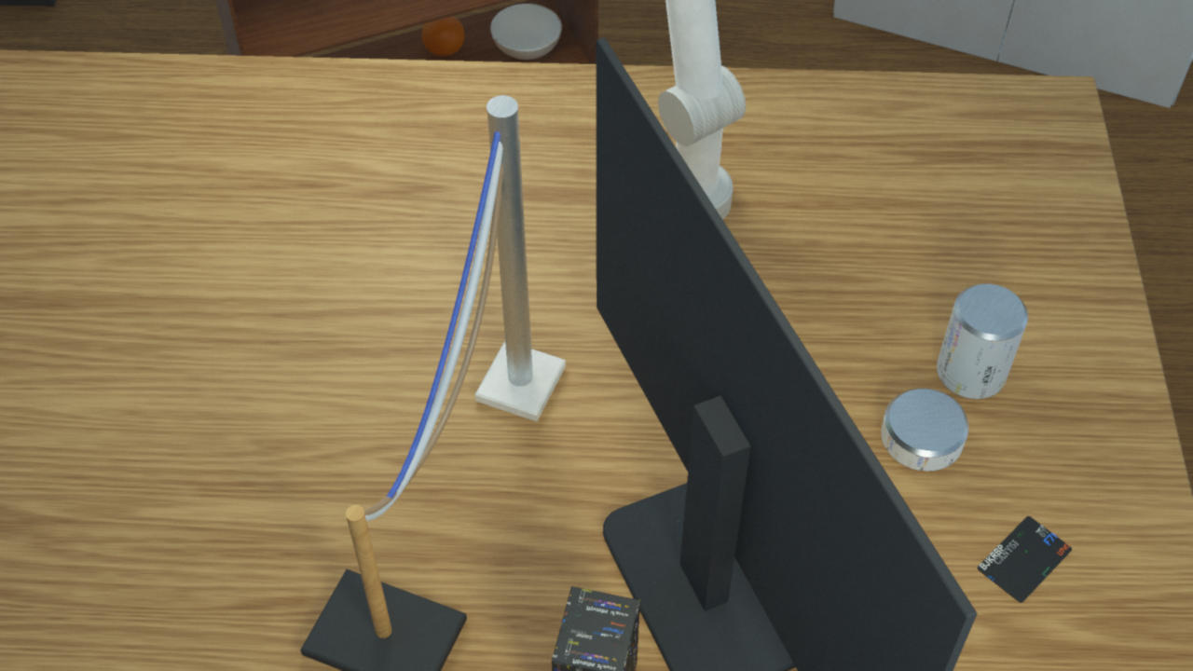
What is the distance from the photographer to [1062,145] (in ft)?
6.04

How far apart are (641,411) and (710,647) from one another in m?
0.28

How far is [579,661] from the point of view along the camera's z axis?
1.30 meters

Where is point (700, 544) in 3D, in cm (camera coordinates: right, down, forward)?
(9.5, 19.0, 138.8)

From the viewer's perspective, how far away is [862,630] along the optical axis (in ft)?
3.74

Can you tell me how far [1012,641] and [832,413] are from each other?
1.663 feet

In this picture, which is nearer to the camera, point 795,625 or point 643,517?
point 795,625

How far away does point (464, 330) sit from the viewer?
1378mm

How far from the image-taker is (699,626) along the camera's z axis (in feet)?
4.73

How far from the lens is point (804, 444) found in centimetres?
112.9

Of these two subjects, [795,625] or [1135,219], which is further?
[1135,219]

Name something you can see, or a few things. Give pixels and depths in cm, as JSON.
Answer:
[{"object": "monitor", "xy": [747, 447], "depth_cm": 124.3}, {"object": "card", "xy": [1024, 559], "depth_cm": 149.6}]

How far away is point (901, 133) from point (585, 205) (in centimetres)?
40.1

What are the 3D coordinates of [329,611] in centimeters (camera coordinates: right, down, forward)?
(-25.3, 26.2, 144.6)

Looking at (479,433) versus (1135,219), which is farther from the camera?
(1135,219)

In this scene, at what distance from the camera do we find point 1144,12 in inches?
117.58

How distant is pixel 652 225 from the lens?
1.30m

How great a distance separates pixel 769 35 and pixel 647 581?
2.03 meters
